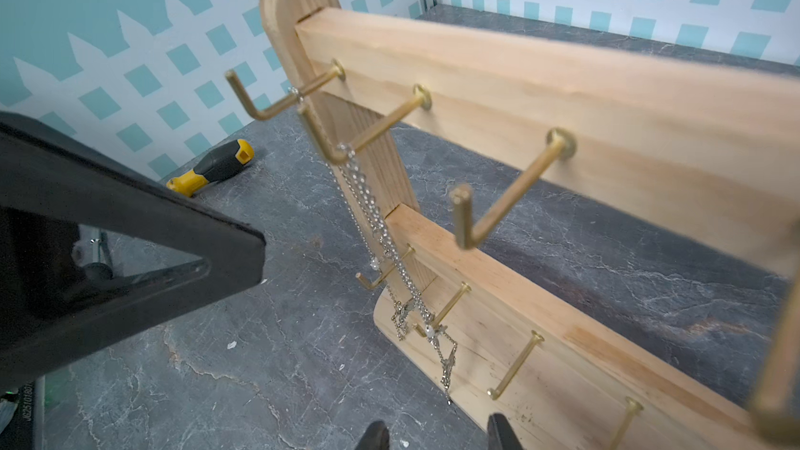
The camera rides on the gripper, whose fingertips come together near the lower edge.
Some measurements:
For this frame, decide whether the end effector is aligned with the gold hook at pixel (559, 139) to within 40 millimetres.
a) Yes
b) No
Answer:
b
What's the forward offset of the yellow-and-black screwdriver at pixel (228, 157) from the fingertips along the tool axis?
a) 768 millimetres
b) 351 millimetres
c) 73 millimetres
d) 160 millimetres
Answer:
b
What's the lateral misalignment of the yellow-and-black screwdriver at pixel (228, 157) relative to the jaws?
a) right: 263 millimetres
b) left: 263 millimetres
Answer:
b
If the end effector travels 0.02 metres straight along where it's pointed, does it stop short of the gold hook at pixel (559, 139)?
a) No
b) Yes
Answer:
a
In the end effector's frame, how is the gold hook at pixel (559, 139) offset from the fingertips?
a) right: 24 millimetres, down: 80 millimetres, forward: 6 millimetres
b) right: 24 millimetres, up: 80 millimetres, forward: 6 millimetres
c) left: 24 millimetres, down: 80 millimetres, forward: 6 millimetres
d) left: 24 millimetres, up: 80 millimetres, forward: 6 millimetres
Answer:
b
